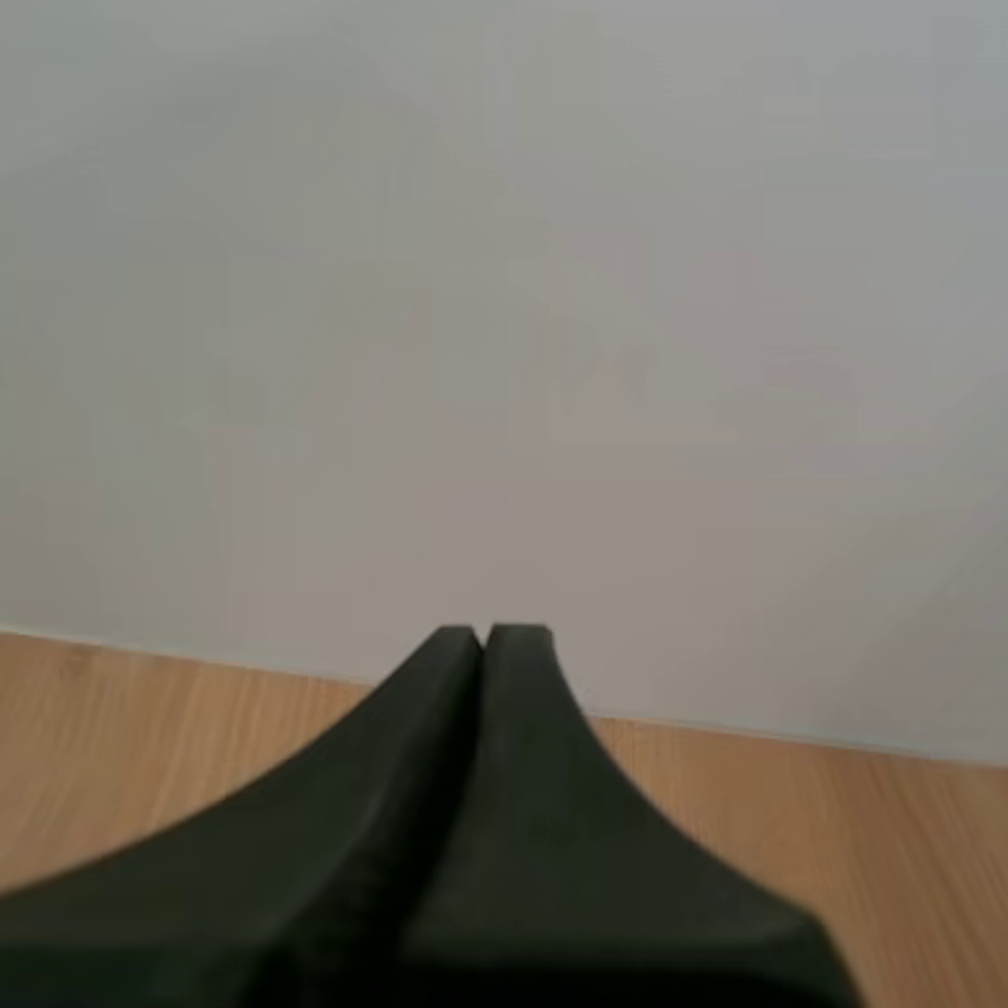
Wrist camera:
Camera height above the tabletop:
0.352 metres
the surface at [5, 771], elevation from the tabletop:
0.000 metres
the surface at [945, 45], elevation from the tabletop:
0.322 metres
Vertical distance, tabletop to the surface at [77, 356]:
0.143 metres
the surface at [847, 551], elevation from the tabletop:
0.116 metres
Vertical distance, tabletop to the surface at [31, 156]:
0.217 metres
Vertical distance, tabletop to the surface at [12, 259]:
0.177 metres
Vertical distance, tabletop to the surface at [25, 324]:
0.153 metres
